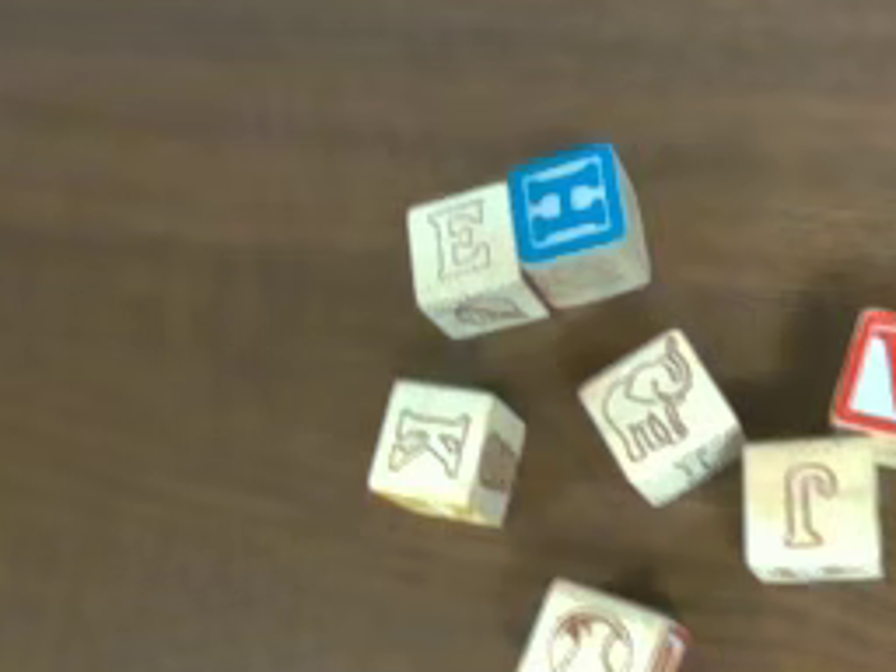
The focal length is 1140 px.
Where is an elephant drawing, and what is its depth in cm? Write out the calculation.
Location: (645, 400)
Endpoints: (607, 422), (692, 380)
Size in the image = √((692 - 607)² + (422 - 380)²) = 95 px
Physical size ≈ 2.3 cm
Distance from the camera = focal length · physical size / size in the image = 1140 · 2.3 / 95 = 27.6 cm
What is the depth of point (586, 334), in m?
0.33
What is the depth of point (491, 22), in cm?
36.5
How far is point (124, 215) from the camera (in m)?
0.39
